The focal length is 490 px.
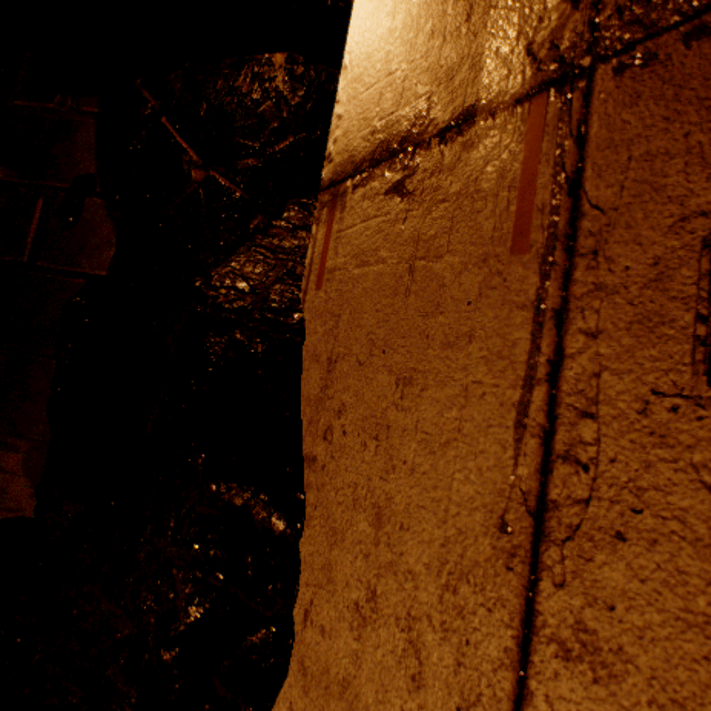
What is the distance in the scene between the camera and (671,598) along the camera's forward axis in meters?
0.54

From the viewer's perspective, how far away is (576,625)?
614mm

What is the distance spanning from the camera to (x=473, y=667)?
0.73 m

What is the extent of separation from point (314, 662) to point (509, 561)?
0.56 meters

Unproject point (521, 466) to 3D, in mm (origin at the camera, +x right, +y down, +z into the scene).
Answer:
(230, 150, 707)

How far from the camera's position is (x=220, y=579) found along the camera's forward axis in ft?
3.66

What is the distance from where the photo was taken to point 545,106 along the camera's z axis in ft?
2.50

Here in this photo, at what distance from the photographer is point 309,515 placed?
3.79ft

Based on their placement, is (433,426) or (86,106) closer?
(433,426)

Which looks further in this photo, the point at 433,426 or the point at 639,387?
the point at 433,426

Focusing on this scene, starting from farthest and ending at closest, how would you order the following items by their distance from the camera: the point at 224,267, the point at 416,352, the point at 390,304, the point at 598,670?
1. the point at 224,267
2. the point at 390,304
3. the point at 416,352
4. the point at 598,670

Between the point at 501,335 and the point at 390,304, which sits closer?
the point at 501,335

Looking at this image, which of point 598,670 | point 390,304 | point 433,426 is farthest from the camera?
point 390,304

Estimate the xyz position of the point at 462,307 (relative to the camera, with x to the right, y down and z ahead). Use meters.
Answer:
(0.18, -0.09, 0.85)

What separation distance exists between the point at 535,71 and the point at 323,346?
0.74m

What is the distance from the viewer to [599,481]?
614mm

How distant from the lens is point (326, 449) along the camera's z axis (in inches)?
44.9

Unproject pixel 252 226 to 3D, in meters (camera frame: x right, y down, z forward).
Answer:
(-0.43, -0.55, 2.02)

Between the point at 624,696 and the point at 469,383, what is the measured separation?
41 centimetres

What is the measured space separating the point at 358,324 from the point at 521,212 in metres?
0.46

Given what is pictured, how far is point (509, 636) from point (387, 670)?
278 mm

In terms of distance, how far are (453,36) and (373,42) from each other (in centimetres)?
38

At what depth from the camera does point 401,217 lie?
104cm
